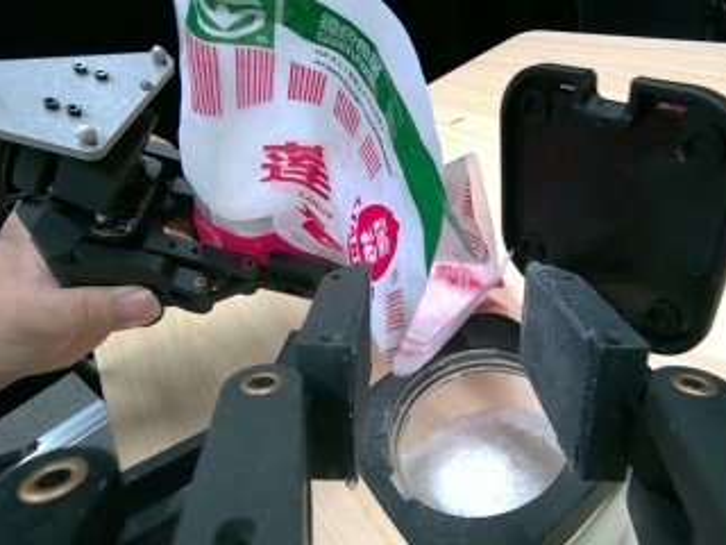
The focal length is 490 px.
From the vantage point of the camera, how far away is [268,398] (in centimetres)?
6.7

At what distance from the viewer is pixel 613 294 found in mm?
140

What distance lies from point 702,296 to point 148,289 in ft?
0.657

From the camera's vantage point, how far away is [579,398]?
0.074 meters

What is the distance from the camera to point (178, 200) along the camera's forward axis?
0.234 m

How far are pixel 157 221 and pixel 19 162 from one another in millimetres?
52

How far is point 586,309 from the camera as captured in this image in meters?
0.080

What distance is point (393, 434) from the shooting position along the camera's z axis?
0.160 metres

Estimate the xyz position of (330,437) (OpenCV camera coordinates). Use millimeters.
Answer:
(-5, 25, 76)

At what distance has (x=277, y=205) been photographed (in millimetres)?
178

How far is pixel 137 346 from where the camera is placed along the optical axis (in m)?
0.384

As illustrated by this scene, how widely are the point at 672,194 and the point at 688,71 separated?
1.352 feet

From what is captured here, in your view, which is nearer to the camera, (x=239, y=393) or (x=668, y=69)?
(x=239, y=393)

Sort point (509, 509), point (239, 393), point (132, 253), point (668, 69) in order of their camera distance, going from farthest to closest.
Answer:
1. point (668, 69)
2. point (132, 253)
3. point (509, 509)
4. point (239, 393)

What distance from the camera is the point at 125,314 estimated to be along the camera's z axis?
8.44 inches

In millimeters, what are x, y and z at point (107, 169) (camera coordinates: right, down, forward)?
(-92, -38, 187)

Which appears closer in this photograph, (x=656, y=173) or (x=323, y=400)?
(x=323, y=400)

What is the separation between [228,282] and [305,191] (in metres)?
0.074

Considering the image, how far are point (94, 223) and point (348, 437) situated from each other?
17.5 cm

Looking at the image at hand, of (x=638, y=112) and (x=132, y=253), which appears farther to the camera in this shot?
(x=132, y=253)

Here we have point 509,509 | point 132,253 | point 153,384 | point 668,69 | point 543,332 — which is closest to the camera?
point 543,332

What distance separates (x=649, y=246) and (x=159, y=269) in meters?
0.177

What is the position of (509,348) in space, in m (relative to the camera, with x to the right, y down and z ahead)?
(0.050, 0.026, 0.164)
